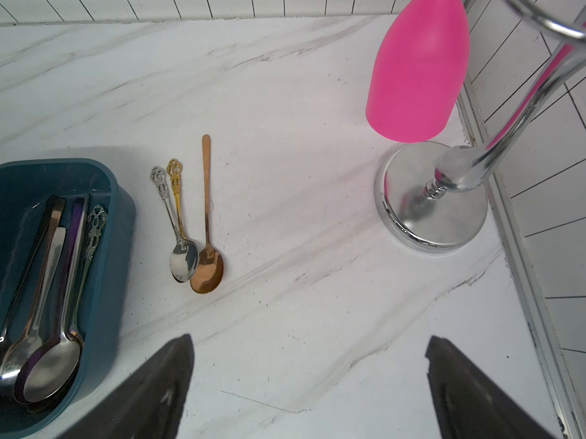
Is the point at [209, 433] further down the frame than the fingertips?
yes
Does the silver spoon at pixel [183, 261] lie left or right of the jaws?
left
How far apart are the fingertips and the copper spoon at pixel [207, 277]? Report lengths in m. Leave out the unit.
0.240
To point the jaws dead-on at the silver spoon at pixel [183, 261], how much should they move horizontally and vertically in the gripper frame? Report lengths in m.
left 0.150 and down 0.112
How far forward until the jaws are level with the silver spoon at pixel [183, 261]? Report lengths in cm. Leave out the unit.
18.7
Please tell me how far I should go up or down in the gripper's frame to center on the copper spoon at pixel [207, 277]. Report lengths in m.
down 0.120
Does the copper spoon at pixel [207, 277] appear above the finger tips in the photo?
yes
